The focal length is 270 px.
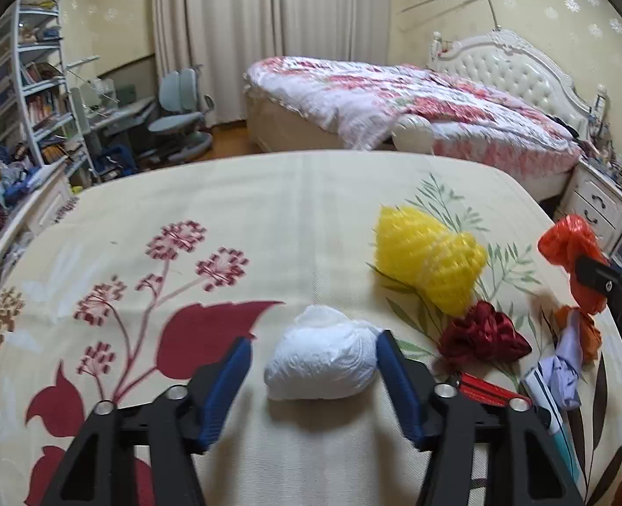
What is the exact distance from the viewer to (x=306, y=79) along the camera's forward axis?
3.189ft

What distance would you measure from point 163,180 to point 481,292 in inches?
14.90

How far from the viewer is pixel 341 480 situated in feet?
0.291

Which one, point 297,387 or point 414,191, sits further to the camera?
point 414,191

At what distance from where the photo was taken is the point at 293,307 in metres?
0.163

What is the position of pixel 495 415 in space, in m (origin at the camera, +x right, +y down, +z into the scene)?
(0.060, 0.051, 0.059)

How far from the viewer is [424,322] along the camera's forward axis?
0.152 metres

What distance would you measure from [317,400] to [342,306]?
6.2 centimetres

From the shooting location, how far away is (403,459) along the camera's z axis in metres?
0.094

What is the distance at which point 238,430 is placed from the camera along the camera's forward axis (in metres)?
0.107

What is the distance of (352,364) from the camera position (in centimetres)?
9.9

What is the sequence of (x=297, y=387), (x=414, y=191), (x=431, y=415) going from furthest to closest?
(x=414, y=191) → (x=297, y=387) → (x=431, y=415)

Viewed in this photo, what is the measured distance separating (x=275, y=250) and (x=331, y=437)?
136 mm

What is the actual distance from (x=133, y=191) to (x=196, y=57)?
252.7 centimetres

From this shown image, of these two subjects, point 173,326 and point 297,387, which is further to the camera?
point 173,326

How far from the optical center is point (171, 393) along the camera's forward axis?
0.221 feet

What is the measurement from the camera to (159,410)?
59mm

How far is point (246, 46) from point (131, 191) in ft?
8.519

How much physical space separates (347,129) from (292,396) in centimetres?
62.0

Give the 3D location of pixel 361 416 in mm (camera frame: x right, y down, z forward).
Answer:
(25, 80, 113)

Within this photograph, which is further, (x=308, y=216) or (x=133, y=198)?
(x=133, y=198)

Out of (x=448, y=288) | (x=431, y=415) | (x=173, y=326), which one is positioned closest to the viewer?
(x=431, y=415)

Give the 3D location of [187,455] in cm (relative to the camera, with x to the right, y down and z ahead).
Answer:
(-3.1, 5.0, 4.7)
